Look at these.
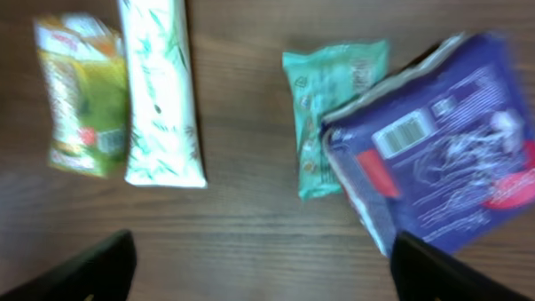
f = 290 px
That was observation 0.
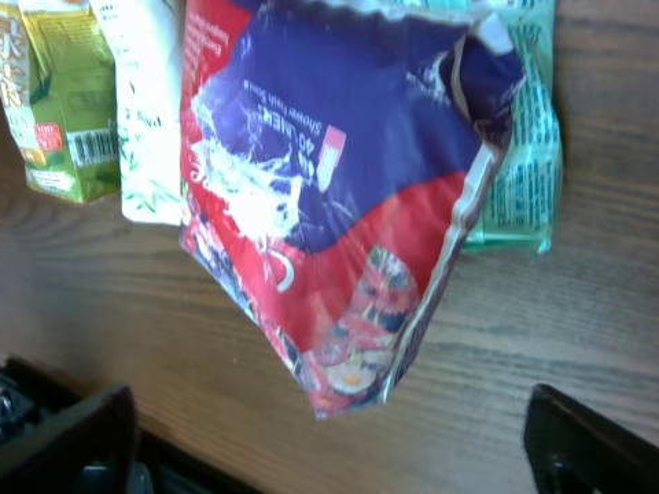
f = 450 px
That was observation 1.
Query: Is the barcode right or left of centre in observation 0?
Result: right
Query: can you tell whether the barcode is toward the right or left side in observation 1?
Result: left
